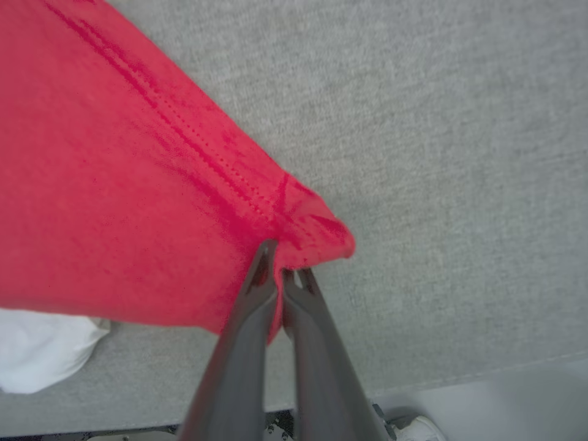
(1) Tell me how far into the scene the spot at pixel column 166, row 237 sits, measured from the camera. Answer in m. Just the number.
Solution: 0.128
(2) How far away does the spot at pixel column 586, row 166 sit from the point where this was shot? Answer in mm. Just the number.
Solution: 126
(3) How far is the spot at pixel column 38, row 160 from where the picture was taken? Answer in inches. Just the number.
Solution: 4.6
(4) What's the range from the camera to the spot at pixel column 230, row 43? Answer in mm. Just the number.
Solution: 110
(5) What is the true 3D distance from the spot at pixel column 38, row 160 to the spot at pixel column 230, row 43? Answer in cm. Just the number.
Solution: 9.5
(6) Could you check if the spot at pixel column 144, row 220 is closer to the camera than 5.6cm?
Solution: No
